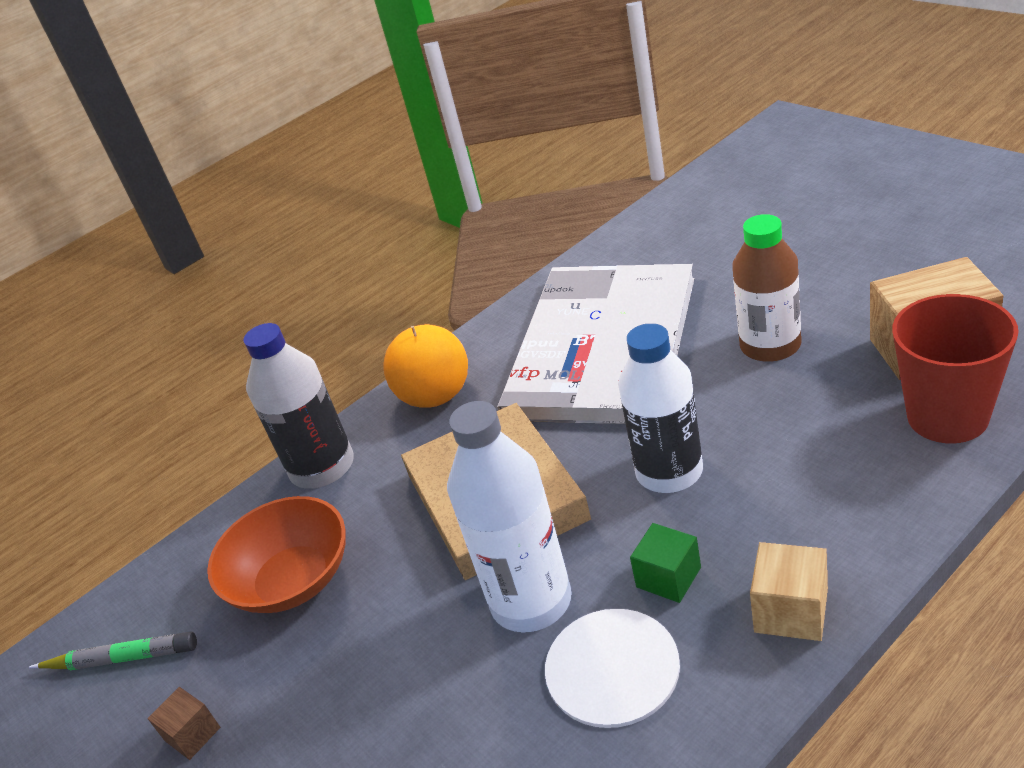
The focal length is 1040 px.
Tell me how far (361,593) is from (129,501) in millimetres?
1786

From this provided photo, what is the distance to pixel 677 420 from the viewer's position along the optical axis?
76.1cm

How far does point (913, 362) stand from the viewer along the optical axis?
74.2 centimetres

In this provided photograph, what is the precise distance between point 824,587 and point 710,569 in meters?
0.088

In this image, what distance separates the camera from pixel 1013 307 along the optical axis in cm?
88.4

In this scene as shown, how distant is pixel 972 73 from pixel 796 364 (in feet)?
8.635

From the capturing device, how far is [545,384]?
2.982ft

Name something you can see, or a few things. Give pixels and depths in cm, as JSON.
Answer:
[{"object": "block", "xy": [789, 591], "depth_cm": 66.0}, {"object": "cup", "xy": [952, 388], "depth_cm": 73.8}]

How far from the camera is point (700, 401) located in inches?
34.53

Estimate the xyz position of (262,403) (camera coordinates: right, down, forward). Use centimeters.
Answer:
(-20.1, 1.6, 83.8)

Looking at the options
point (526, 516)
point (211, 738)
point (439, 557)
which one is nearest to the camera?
point (526, 516)

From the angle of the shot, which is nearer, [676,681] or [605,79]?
[676,681]

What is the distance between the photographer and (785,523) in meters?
0.759

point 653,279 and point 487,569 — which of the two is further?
point 653,279

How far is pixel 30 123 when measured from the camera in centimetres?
328.3

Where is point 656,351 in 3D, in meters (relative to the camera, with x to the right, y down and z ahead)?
(0.102, -0.023, 0.733)

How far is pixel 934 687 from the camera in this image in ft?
5.367

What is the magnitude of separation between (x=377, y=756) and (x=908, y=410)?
46.4cm
